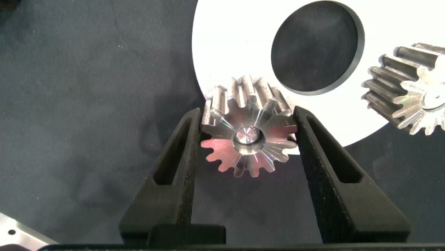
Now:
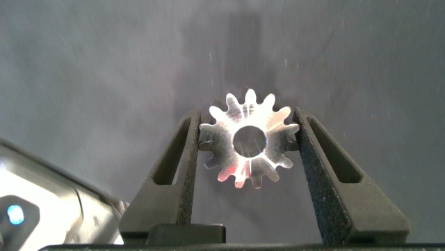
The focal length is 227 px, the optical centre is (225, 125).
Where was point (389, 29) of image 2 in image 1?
[415, 217]
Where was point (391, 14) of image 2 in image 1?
[422, 208]
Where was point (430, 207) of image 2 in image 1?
out of view
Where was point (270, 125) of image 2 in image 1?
moved
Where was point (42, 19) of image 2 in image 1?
[99, 152]
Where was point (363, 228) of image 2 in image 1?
on the gripper
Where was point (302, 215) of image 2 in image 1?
out of view
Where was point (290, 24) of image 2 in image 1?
hidden
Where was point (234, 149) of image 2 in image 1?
moved
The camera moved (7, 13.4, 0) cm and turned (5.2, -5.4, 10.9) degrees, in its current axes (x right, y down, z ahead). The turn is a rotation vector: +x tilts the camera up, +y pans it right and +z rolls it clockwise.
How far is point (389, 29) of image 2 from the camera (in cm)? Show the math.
Match in image 1: (415, 217)
Lens distortion: small
Without the rotation = (415, 217) rotated by (-5.2, 5.4, -10.9) degrees = (482, 206)
Shift in y = 206 - 29 = 177 px
Pixels from centre = 206 - 125 = 81 px
Depth = (focal length * move down - pixels from centre * move ahead) / shift = (227 * 13.4 - 81 * 0) / 177 = (3041.8 - 0) / 177 = 3041.8 / 177 = 17.2 cm
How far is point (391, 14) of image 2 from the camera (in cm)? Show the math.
Match in image 1: (422, 208)
Lens distortion: small
Without the rotation = (422, 208) rotated by (-5.2, 5.4, -10.9) degrees = (487, 195)
Shift in y = 195 - 14 = 181 px
Pixels from centre = 195 - 125 = 70 px
Depth = (focal length * move down - pixels from centre * move ahead) / shift = (227 * 13.4 - 70 * 0) / 181 = (3041.8 - 0) / 181 = 3041.8 / 181 = 16.8 cm
